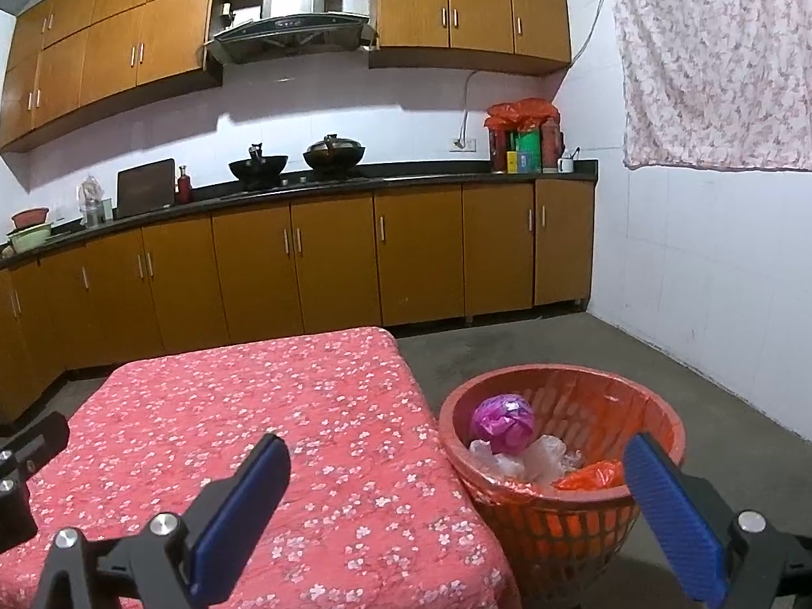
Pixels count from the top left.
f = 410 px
Operator: How far does the orange wrapper at (591, 476) lie from the point of view of this shot?
Robot: 0.421 meters
Operator: What does the purple crumpled ball at (501, 417) measure across?
Robot: 0.077 meters
Operator: Could you figure out which of the table at (250, 424) and the floral cloth at (731, 42) is farther away?
Robot: the floral cloth
